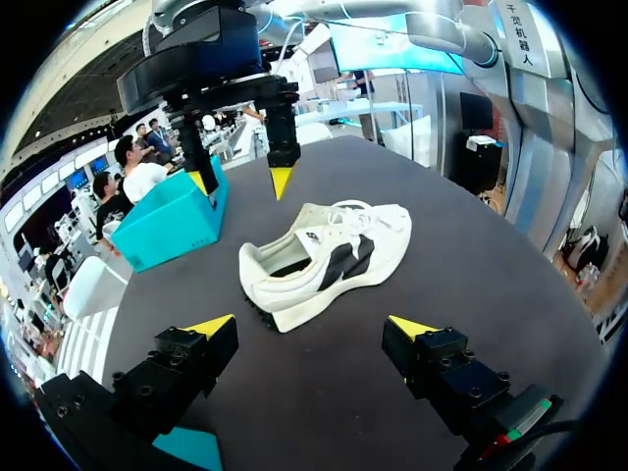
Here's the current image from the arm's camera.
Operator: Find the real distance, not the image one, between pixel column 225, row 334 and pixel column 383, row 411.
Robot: Estimated: 19.8cm.
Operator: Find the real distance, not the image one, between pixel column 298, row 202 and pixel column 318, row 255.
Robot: Estimated: 31.4cm.
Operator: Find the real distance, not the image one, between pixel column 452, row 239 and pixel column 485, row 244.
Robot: Estimated: 7.4cm.
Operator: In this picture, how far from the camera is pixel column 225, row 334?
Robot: About 8.5cm from the camera.
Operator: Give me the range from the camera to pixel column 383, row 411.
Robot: It's about 15.8cm away.
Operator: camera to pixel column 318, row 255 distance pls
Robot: Approximately 24.0cm.
